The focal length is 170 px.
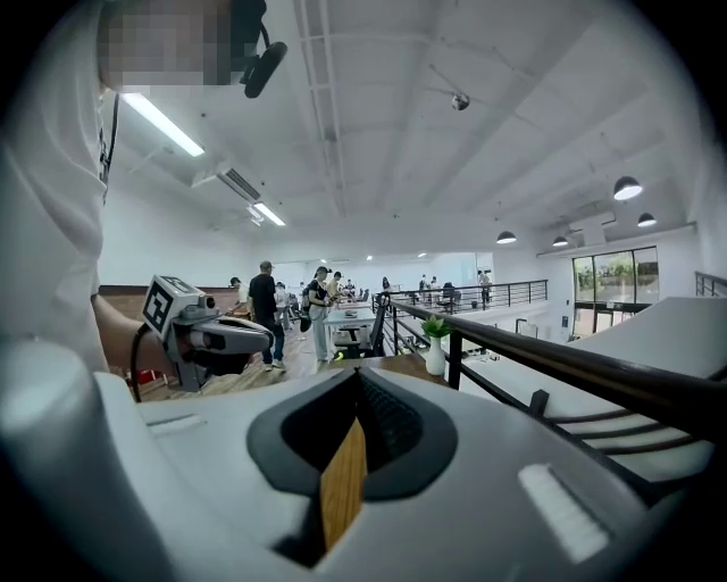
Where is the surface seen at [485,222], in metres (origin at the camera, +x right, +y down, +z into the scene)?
(4.108, -2.156, 4.830)

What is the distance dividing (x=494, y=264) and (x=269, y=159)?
6896 mm

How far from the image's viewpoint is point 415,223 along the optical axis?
4996 millimetres

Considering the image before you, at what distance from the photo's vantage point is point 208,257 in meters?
3.267

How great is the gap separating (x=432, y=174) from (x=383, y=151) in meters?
1.410

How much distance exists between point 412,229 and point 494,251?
3.024m

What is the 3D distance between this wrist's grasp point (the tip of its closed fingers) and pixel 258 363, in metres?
3.764

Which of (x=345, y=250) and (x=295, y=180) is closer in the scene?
(x=295, y=180)

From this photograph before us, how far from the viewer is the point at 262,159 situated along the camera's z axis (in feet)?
7.905

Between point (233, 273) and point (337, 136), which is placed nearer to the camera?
point (337, 136)

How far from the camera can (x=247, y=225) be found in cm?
455.5

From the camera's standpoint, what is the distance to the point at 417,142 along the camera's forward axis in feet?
8.137

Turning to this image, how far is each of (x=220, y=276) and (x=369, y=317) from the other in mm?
3958

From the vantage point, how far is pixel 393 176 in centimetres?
350.5

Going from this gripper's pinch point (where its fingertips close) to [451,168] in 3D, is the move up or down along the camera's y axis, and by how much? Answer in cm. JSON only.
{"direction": "up", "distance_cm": 270.9}

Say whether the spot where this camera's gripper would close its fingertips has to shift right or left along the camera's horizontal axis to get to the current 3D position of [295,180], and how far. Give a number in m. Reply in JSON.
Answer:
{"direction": "left", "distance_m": 1.427}

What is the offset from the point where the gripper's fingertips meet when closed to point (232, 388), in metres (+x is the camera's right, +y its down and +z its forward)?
(-1.901, 1.434, 1.832)

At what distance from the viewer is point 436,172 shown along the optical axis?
3.314 metres

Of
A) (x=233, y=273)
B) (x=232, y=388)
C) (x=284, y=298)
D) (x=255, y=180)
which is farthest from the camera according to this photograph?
(x=284, y=298)

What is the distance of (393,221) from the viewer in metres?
5.005

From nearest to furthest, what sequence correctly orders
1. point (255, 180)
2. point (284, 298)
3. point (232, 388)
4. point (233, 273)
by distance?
point (232, 388), point (255, 180), point (233, 273), point (284, 298)

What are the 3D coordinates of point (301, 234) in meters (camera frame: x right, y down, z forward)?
(-1.919, -1.633, 5.106)

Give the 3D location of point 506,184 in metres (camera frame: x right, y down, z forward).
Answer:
(3.698, -2.632, 3.271)

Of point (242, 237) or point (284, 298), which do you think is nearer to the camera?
point (242, 237)

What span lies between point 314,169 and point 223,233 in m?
2.953

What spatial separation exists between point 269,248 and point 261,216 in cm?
195.6

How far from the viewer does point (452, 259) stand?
5.504 m
